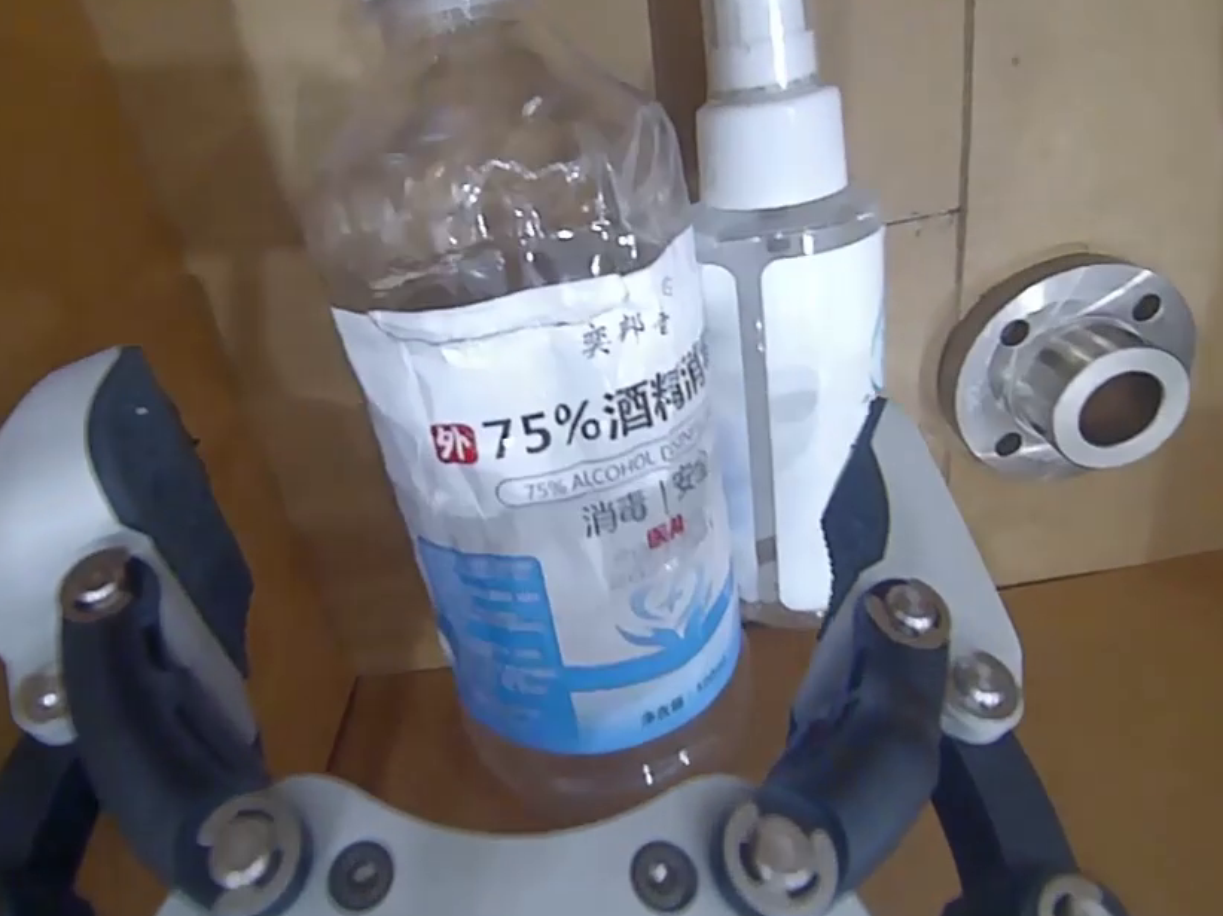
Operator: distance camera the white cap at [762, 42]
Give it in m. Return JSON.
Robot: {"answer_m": 0.121}
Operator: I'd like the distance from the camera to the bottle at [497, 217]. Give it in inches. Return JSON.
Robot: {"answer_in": 4.1}
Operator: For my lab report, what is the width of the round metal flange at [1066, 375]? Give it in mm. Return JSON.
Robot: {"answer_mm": 59}
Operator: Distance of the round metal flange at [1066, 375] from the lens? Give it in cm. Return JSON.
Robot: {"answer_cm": 14.7}
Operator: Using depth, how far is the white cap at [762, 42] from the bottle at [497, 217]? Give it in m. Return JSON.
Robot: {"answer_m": 0.059}
